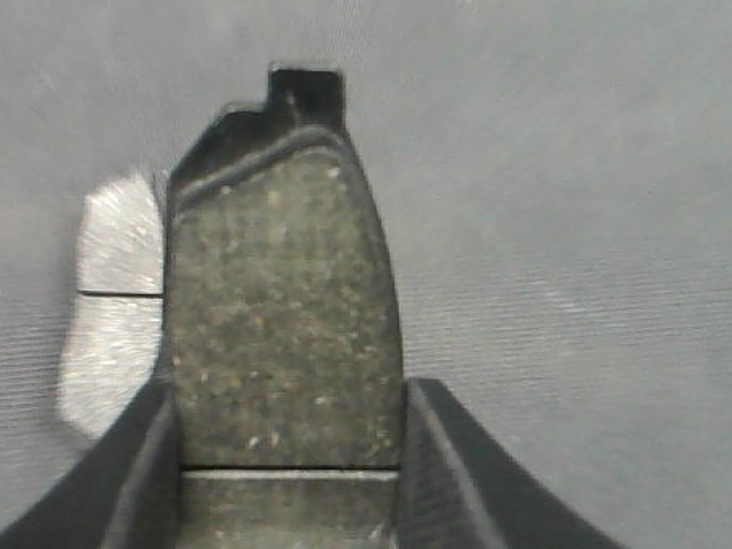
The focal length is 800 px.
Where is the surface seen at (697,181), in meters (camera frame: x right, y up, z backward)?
(0.141, 0.040, -0.360)

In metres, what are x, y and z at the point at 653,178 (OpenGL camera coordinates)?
(0.122, 0.041, -0.356)

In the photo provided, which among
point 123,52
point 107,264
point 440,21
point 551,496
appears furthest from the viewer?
point 440,21

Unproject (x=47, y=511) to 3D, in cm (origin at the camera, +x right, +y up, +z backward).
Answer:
(-3.4, -2.5, -8.4)

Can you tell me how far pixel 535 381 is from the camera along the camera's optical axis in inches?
12.69

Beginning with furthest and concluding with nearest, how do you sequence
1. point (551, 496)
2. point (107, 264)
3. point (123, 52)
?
point (123, 52)
point (107, 264)
point (551, 496)

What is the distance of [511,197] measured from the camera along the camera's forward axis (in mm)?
342

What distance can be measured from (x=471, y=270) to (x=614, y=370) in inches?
2.65

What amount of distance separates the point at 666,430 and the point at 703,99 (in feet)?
0.492

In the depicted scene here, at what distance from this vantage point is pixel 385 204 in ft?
1.087

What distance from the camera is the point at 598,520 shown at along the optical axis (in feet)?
1.029

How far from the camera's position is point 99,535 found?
0.079 metres

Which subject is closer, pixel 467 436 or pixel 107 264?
pixel 467 436

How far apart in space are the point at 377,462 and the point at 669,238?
266 millimetres

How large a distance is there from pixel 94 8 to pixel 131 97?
0.046m

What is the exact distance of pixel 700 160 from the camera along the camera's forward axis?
363mm

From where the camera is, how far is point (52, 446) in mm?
282

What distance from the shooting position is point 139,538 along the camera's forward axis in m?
0.089

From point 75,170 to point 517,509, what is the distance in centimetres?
26.5

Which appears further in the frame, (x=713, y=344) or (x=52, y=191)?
(x=713, y=344)

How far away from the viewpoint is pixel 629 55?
0.372 meters

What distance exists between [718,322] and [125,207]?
0.792 ft
